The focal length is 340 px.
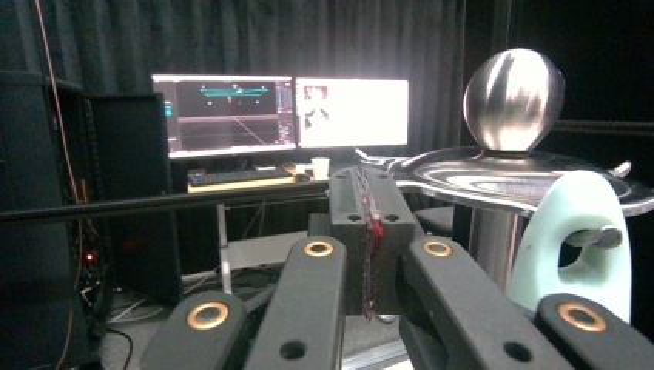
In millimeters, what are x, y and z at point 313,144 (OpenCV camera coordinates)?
(-66, -206, 1681)

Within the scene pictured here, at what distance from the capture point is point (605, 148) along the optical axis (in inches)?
42.88

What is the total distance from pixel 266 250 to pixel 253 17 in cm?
127.2

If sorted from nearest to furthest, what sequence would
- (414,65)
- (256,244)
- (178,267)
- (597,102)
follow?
(597,102)
(178,267)
(256,244)
(414,65)

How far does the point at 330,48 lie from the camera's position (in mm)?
2030

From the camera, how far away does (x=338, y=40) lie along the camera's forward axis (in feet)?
6.678

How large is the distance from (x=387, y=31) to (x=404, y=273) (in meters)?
2.323

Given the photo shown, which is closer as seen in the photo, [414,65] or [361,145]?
[361,145]

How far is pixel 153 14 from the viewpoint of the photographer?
5.501 feet

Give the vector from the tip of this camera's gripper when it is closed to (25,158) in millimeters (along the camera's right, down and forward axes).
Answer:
(-942, -86, 915)

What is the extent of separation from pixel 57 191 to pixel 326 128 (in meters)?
1.107

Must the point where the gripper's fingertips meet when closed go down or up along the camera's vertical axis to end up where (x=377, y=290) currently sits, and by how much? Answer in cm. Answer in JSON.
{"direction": "down", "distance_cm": 2.6}

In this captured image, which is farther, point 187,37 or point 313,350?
point 187,37

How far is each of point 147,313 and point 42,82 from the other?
47.63 inches

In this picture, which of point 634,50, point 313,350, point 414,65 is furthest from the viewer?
point 414,65

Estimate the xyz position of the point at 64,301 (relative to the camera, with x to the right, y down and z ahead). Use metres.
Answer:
(-0.913, 0.403, 1.152)

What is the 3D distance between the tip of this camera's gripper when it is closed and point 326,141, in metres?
1.609

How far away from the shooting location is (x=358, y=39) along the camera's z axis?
2.078 m

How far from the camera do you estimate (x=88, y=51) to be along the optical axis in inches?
63.36

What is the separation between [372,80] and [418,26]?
0.793m

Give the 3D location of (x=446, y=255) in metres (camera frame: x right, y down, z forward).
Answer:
(0.026, 0.015, 0.072)

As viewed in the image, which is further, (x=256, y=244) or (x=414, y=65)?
(x=414, y=65)

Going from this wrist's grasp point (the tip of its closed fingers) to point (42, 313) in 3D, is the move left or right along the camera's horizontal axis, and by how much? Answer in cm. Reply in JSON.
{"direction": "left", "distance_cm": 98.2}

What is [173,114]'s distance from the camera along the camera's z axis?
1.413m

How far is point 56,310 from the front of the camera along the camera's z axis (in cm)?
115.0

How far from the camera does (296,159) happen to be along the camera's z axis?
177.2 cm

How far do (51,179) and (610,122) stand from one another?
5.907ft
